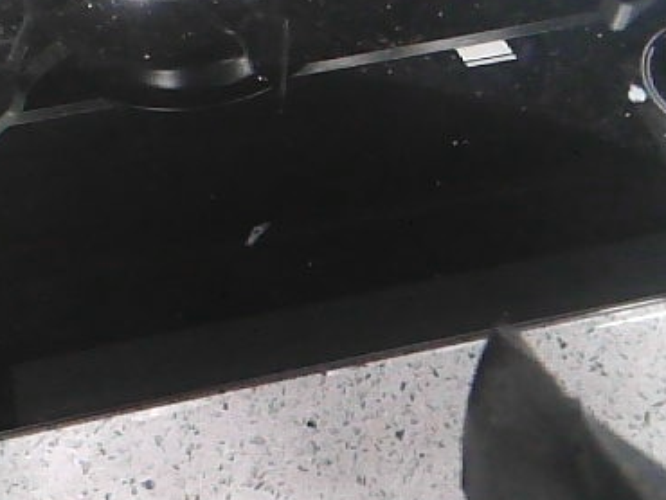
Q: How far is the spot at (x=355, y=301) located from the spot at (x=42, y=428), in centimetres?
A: 9.7 cm
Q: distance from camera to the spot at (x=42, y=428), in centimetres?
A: 23.8 cm
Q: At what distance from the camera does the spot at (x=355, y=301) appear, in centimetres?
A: 26.6 cm
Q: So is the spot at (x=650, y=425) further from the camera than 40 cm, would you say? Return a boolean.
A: false
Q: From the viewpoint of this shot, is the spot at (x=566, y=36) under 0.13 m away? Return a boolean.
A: false
